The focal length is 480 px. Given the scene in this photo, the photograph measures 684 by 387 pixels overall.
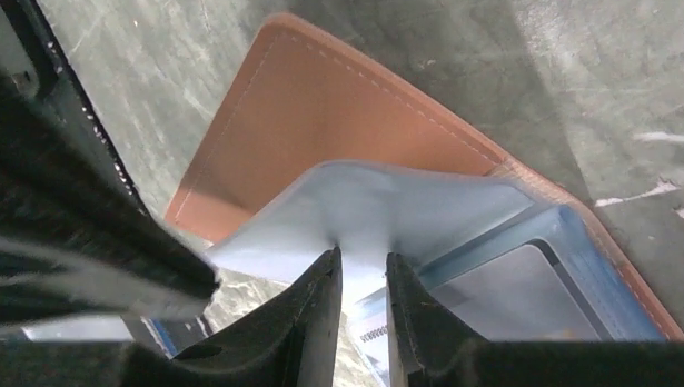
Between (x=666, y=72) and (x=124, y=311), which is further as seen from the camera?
(x=124, y=311)

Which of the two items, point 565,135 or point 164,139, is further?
point 164,139

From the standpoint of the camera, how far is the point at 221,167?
13.7 centimetres

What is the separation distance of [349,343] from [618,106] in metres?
0.141

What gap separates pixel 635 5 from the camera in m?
0.093

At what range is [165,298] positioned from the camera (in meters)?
0.122

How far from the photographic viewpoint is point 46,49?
0.282 m

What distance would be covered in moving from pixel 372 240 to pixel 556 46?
0.071 metres

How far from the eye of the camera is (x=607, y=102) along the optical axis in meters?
0.103

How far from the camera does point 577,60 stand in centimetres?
10.4

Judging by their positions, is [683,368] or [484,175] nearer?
[683,368]

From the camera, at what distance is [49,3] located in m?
0.263

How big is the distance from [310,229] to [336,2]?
0.218 feet

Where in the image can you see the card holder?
(323, 116)

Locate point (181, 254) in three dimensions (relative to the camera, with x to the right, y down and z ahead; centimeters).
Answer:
(-4.0, 1.5, 12.4)

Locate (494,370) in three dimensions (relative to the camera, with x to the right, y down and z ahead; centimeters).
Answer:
(1.0, 1.2, 3.1)

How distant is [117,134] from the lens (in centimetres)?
26.9
